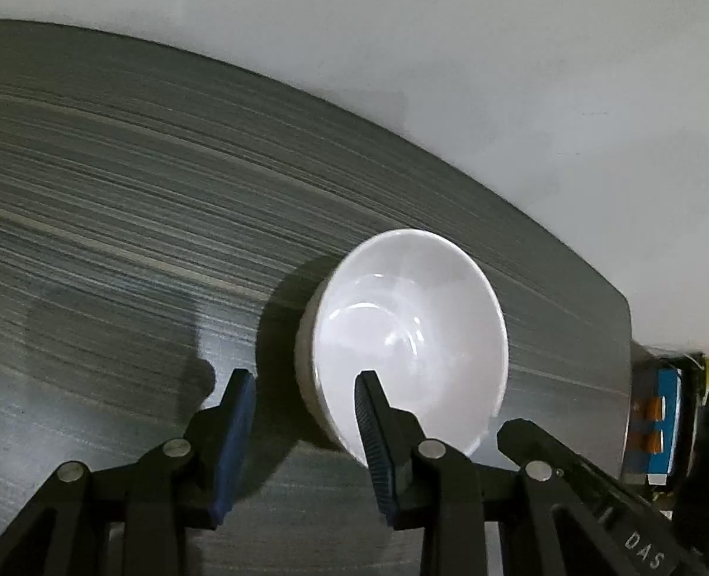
> I want the one farther from the camera, the dark wooden table at (74, 241) or pixel (575, 134).
Farther: pixel (575, 134)
> Is the white bowl at (407, 336) further back in the scene than pixel (399, 149)? Reply YES or NO.
NO
> Ranking pixel (614, 344) and pixel (235, 58) by distance from the camera, which comes out farther?
I'd go with pixel (614, 344).
> Camera-to-pixel (297, 173) range, in inches?
Looks like 8.2 inches.
